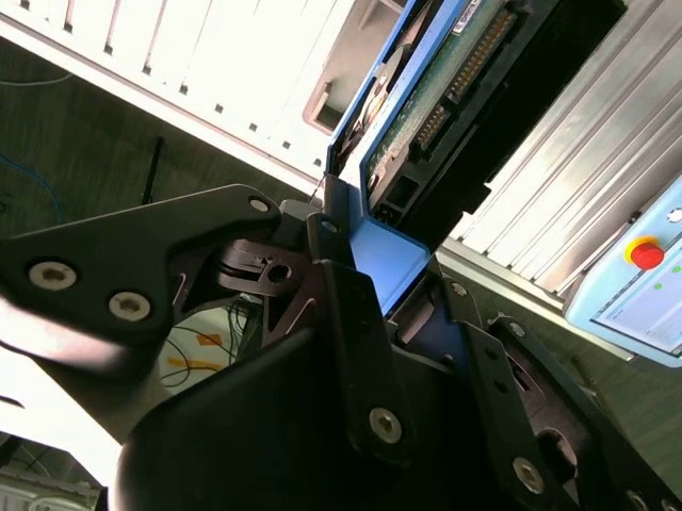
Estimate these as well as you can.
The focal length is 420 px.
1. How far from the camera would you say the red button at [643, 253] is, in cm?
45.4 centimetres
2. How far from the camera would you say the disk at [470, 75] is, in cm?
11.0 centimetres
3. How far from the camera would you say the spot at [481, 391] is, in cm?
8.7 centimetres
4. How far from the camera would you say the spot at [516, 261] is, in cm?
53.4 centimetres
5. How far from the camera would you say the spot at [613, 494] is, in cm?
8.4 centimetres
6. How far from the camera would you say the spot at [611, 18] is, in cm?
9.7 centimetres
